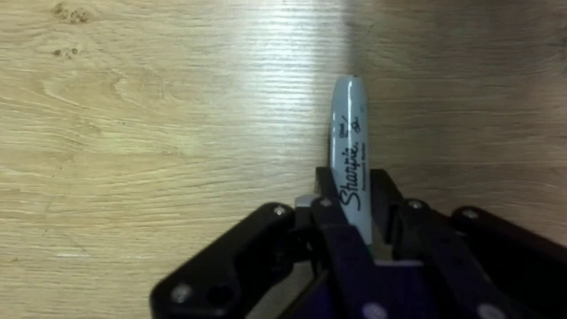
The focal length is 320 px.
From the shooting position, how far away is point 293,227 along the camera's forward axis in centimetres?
12.0

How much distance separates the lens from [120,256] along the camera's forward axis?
0.210 m

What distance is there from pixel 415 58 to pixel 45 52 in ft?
0.809

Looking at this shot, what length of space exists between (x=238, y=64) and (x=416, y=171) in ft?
0.444

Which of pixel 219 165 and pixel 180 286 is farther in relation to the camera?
pixel 219 165

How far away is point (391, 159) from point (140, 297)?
7.23 inches

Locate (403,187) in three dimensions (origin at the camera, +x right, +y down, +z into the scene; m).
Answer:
(0.076, 0.017, 0.208)

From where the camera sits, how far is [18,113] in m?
0.216

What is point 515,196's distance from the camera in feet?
0.677

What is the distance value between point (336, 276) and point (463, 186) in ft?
0.530

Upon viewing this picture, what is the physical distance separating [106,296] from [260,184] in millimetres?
121

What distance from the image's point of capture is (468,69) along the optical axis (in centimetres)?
21.2

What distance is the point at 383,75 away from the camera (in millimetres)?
213

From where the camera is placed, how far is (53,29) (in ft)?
0.721

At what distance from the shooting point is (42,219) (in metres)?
0.212

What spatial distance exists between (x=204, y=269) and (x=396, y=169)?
0.503 ft

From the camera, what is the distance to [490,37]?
213 millimetres

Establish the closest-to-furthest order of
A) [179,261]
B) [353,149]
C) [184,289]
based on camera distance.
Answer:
[184,289]
[353,149]
[179,261]

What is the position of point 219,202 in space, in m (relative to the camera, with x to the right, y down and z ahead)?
(-0.043, 0.027, 0.211)

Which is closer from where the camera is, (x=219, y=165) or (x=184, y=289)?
(x=184, y=289)

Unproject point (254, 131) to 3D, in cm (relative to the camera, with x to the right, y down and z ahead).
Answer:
(-2.1, -1.9, 21.3)

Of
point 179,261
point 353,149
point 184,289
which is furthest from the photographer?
point 179,261

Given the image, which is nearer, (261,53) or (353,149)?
(353,149)
